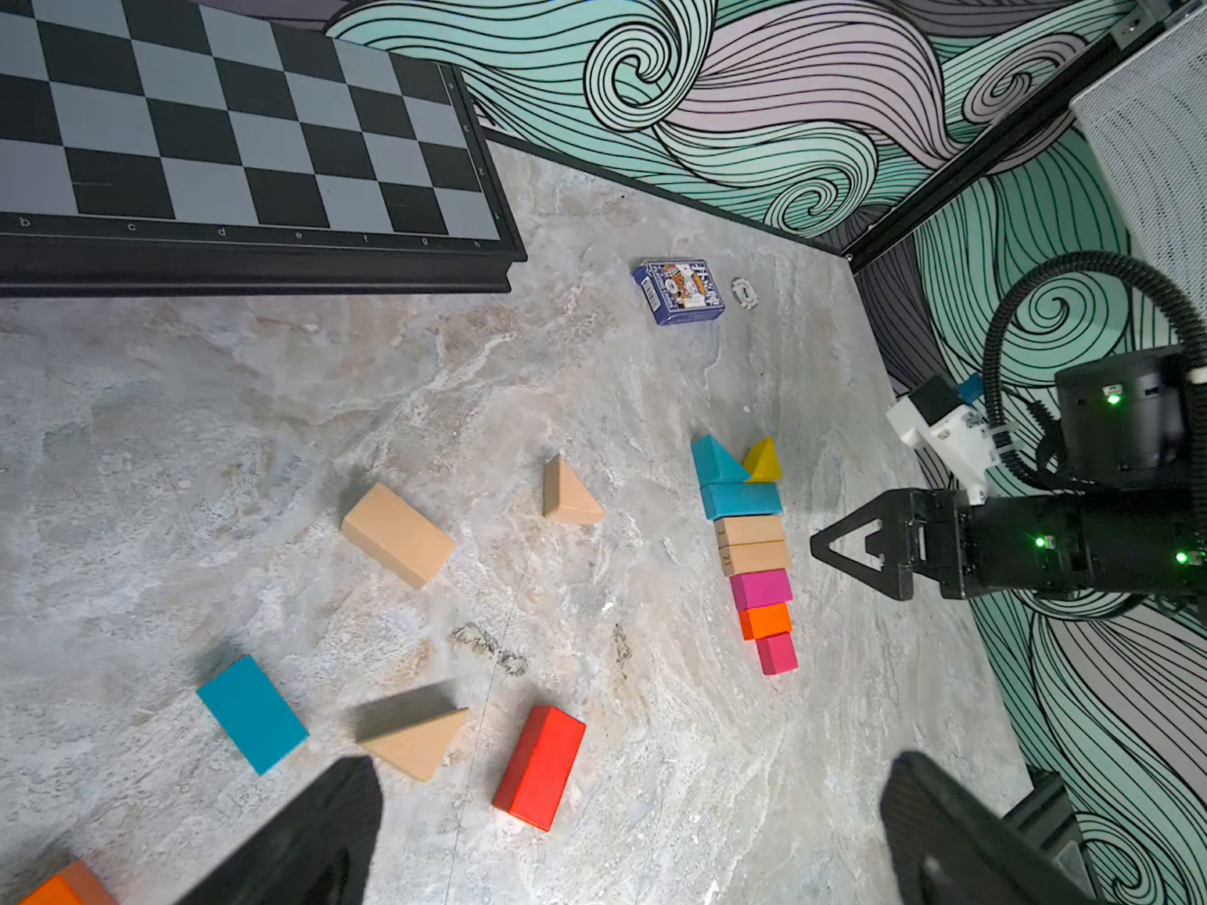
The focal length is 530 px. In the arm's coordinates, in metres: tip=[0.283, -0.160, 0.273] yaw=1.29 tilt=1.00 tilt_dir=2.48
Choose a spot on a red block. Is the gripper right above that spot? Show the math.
Red block: at (540, 763)
Going straight down, the gripper lands at: (403, 750)
Gap right in the picture ≈ 0.077 m
Gap up in the picture ≈ -0.008 m
Picture right, in the arm's axes = (cos(yaw), sin(yaw)) = (cos(1.29), sin(1.29)) = (0.277, 0.961)
Picture up, in the arm's axes = (-sin(yaw), cos(yaw)) = (-0.961, 0.277)
Move = gap right · picture right + gap up · picture up = 0.077 · (0.277, 0.961) + (-0.008) · (-0.961, 0.277) = (0.029, 0.072) m
Target = tip + move = (0.283, -0.160) + (0.029, 0.072) = (0.312, -0.088) m
Length of the move = √(0.029² + 0.072²) = 0.078 m
Lined up (within 0.02 m)? 0.078 ≥ 0.02, so no
